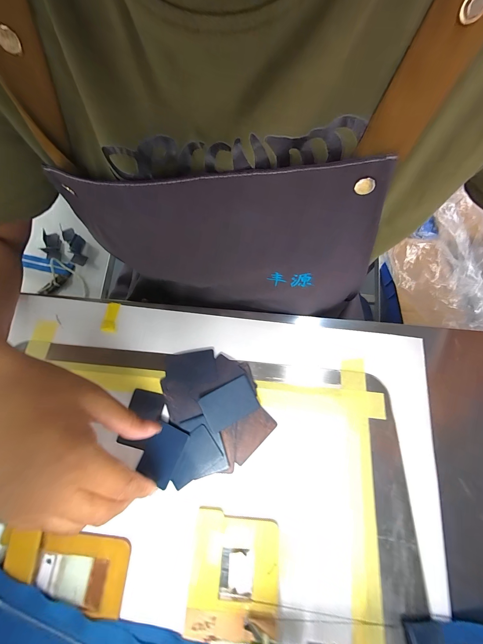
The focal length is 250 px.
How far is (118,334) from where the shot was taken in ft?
0.914

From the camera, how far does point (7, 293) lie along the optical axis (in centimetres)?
24.4

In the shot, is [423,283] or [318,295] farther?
[423,283]

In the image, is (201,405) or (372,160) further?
(201,405)

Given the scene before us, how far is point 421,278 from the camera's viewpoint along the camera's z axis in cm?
42.5

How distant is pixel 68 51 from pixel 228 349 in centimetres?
23.4

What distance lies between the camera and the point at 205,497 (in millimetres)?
226

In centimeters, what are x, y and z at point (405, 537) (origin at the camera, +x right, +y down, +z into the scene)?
(13.8, 18.1, 21.2)

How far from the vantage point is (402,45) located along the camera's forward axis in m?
0.126

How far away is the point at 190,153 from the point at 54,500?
0.766ft

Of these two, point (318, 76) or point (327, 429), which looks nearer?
point (318, 76)

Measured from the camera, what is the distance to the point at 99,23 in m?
0.126

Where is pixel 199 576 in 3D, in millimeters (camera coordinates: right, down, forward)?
(-34, 204, 203)

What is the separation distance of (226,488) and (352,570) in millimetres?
119

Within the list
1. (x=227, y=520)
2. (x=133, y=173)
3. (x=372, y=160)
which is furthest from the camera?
(x=227, y=520)

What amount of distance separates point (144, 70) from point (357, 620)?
15.73 inches

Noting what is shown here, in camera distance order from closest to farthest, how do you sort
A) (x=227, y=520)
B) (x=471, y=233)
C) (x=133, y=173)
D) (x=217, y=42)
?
1. (x=217, y=42)
2. (x=133, y=173)
3. (x=227, y=520)
4. (x=471, y=233)

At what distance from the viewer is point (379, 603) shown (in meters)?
0.200

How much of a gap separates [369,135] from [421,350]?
211 millimetres

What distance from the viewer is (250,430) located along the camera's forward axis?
9.48 inches

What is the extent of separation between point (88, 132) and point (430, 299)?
488 millimetres

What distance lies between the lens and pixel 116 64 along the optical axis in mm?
136

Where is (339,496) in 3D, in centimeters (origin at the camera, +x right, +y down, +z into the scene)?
(8.6, 15.4, 22.3)
